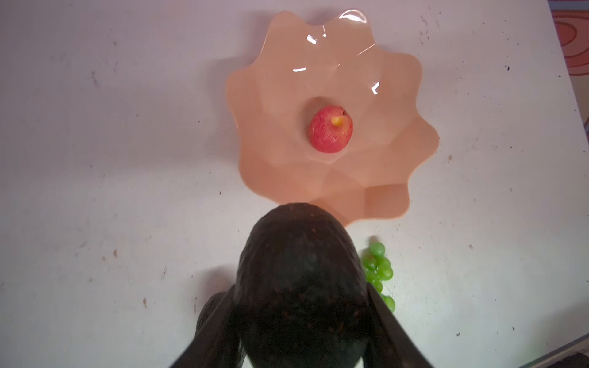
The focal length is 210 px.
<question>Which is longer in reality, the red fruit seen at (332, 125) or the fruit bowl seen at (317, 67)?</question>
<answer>The fruit bowl</answer>
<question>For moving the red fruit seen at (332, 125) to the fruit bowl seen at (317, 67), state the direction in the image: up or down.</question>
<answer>Up</answer>
